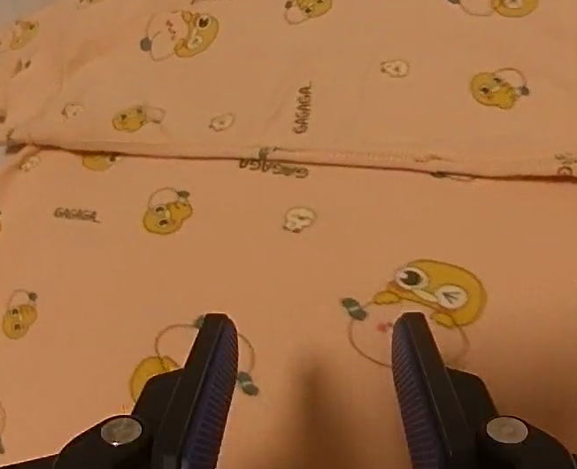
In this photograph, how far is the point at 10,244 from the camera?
0.257 metres

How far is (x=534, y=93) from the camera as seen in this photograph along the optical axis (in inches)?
8.35

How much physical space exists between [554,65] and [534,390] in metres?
0.146

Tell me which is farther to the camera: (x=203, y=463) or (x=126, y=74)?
(x=126, y=74)

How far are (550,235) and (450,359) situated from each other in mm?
59

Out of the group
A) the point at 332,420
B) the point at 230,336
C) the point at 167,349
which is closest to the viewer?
the point at 230,336

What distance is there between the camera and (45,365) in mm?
212

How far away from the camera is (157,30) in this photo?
31.7 cm

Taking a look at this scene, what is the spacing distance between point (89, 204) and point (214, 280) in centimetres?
8.7

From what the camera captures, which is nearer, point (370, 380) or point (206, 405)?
point (206, 405)

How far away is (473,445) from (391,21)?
23.2cm

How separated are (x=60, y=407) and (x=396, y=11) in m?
0.247

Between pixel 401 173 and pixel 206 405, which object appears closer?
pixel 206 405

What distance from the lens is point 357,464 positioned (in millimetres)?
161

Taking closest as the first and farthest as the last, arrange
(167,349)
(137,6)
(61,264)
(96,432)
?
(96,432) < (167,349) < (61,264) < (137,6)

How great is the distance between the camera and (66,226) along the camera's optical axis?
250 millimetres

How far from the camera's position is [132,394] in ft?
0.639

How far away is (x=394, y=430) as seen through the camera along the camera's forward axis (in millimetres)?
163

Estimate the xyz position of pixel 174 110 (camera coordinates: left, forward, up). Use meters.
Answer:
(0.059, 0.271, 0.063)

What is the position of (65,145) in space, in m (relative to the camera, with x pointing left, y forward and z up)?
(0.125, 0.281, 0.047)

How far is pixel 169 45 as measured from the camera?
30.3 centimetres

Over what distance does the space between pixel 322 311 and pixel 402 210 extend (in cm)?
4.9

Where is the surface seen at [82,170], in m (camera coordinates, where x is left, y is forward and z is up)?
(0.108, 0.269, 0.032)
